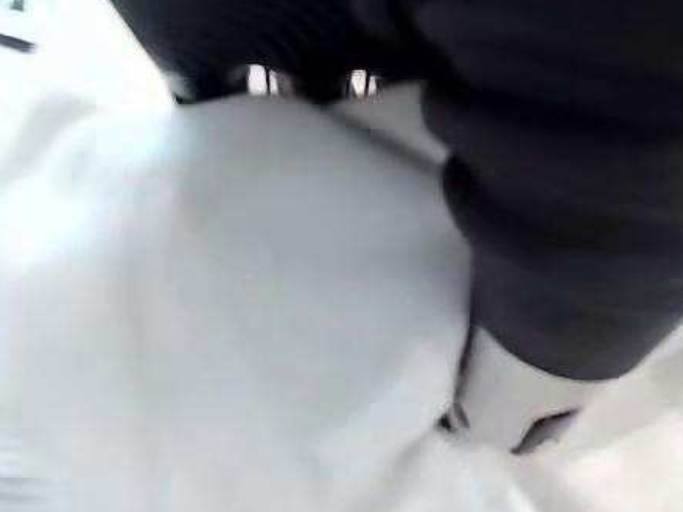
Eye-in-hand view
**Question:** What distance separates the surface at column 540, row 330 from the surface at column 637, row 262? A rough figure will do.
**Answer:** It's about 28 mm.

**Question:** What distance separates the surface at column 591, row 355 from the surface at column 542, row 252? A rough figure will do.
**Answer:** It's about 33 mm.

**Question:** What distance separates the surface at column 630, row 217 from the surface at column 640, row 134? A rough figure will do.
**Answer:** It's about 14 mm.

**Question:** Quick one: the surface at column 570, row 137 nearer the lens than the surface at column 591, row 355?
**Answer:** yes

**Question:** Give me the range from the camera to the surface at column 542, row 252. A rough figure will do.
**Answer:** I'd estimate 82 mm.

